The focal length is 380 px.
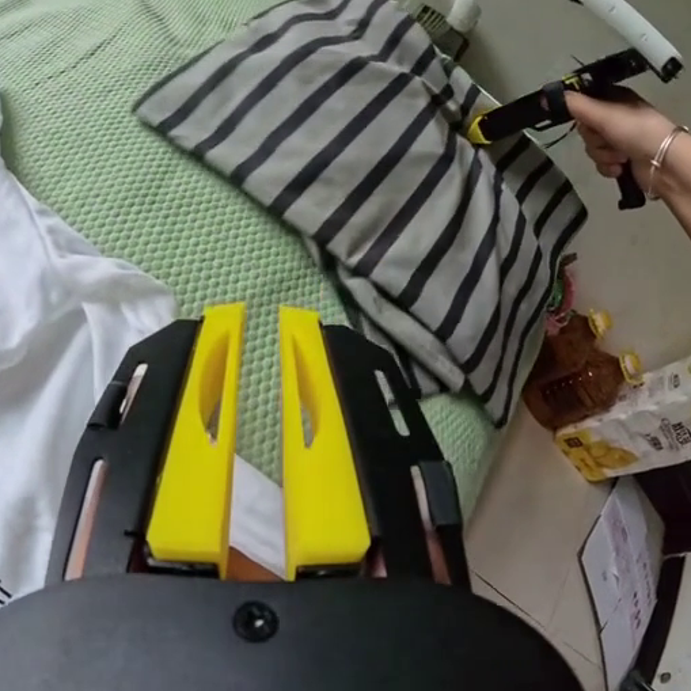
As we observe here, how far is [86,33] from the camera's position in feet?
1.075

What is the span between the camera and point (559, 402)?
1.453 metres

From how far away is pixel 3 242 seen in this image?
192mm

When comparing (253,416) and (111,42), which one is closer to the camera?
(253,416)

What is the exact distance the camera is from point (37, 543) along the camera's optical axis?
0.173 metres

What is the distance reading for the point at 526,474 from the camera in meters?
1.395

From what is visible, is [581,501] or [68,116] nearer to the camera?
[68,116]

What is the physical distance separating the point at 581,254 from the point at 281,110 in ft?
4.079

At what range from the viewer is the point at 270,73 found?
0.922ft

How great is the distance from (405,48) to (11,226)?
43.0 centimetres

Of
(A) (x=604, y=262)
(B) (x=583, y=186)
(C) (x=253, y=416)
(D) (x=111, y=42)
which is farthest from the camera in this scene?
(A) (x=604, y=262)

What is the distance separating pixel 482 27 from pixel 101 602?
1.318 meters

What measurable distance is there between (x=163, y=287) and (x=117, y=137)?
18.3 centimetres

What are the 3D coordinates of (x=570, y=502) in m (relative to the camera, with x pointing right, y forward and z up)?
(1.051, 1.530, -0.702)

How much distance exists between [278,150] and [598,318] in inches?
52.81

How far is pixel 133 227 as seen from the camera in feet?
0.796

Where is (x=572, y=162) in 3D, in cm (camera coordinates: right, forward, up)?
(66.6, 92.7, 49.7)

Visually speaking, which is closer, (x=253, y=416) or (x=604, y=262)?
(x=253, y=416)

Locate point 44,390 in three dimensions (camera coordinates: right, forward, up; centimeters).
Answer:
(-18.1, 18.3, -3.0)

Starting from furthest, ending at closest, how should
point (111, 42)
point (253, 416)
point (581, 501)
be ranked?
point (581, 501), point (111, 42), point (253, 416)

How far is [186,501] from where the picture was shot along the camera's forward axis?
0.215 ft

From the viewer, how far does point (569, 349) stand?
1340 mm

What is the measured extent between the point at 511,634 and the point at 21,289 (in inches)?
11.41
